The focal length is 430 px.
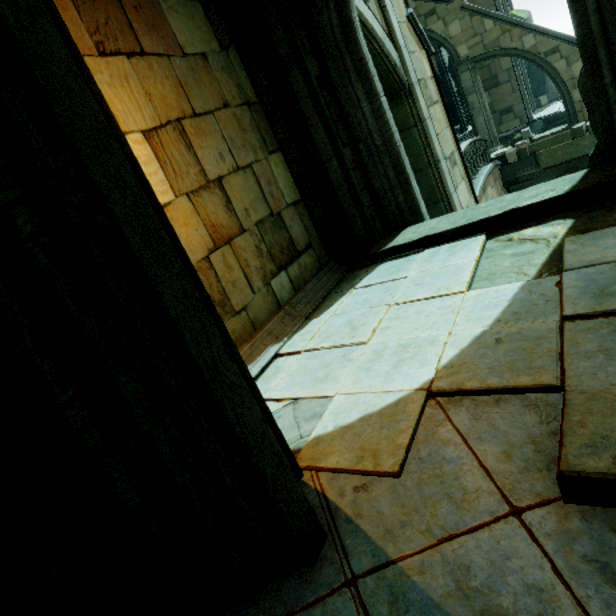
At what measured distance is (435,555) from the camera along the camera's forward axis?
2.08m

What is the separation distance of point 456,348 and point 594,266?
4.58 feet

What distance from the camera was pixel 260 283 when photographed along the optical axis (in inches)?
211

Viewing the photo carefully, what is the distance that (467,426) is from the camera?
2747 mm

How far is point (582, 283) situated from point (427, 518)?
239cm

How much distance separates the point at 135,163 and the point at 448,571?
2491 millimetres

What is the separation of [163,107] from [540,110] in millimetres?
30852

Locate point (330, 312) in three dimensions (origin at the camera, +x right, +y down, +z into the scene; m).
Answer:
(0.26, 0.05, 5.43)

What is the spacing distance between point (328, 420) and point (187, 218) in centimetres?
265

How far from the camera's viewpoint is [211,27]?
5.41m

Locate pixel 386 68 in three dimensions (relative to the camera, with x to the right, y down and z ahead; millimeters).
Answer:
(1614, -5048, 8985)

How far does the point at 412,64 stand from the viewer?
9748mm

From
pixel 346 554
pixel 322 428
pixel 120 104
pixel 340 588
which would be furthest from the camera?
pixel 120 104

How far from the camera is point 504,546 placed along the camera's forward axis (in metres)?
2.00

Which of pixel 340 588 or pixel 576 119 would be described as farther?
pixel 576 119

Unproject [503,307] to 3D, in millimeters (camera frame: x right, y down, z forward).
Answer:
(1643, -14, 3795)

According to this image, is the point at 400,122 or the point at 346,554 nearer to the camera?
the point at 346,554

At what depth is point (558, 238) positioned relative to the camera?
15.7 feet

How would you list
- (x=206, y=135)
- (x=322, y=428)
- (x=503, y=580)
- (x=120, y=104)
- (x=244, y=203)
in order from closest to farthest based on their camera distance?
(x=503, y=580)
(x=322, y=428)
(x=120, y=104)
(x=206, y=135)
(x=244, y=203)

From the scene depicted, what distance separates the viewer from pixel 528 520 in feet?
6.78

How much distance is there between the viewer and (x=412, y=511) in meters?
2.34

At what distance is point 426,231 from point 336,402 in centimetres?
365

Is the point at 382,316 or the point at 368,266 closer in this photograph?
the point at 382,316
